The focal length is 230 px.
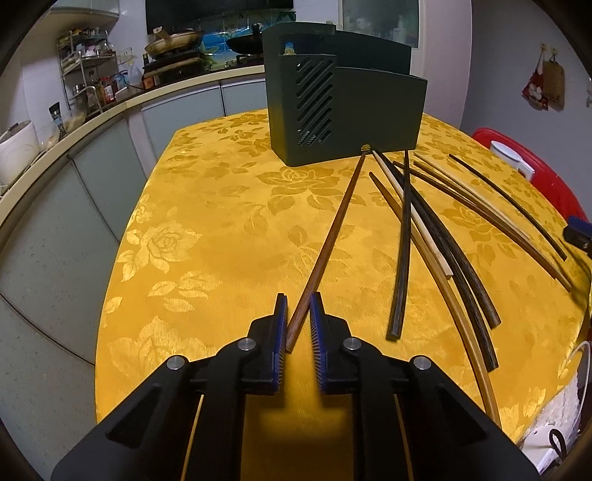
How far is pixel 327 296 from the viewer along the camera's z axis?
136 mm

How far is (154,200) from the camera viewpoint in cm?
22.2

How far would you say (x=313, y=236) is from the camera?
0.563 ft

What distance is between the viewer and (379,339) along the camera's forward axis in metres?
0.115

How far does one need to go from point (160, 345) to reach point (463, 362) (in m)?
0.185

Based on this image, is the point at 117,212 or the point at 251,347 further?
the point at 117,212

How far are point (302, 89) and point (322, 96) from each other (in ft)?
0.078

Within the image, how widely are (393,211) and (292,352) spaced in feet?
0.483

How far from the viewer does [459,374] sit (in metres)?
0.091

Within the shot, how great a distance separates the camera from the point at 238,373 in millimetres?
64

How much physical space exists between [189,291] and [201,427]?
112 mm

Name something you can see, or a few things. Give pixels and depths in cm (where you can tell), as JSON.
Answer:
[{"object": "yellow tablecloth", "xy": [221, 241], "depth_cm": 17.2}, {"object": "dark green utensil holder", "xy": [343, 110], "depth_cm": 21.7}, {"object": "reddish-brown chopstick", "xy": [333, 229], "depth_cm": 17.6}, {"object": "kitchen counter", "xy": [74, 140]}]

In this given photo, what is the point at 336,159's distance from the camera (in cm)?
26.3

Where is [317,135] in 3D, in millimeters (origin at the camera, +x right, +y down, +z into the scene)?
(24, -121, 231)

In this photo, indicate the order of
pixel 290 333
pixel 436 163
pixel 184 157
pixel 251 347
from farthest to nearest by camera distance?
pixel 184 157 > pixel 436 163 > pixel 290 333 > pixel 251 347

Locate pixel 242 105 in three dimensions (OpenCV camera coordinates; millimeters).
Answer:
(-224, -597, 819)

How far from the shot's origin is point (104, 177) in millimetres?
555

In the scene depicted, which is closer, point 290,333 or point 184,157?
point 290,333
